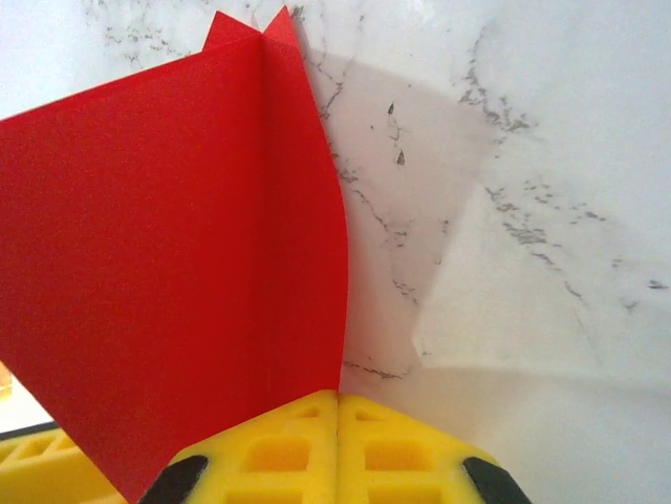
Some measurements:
Question: So how far is the spot at (590, 116) from the red paper at (178, 263) in cm? No need to be exact.
Answer: roughly 8 cm

Question: If you stretched a string from the spot at (174, 121) straight to the spot at (381, 116), how long would it be in cm? No need to be exact.
Answer: roughly 4 cm

Question: Depth check: which is nearer the camera, the spot at (418, 417) or the spot at (571, 131)?
Answer: the spot at (571, 131)

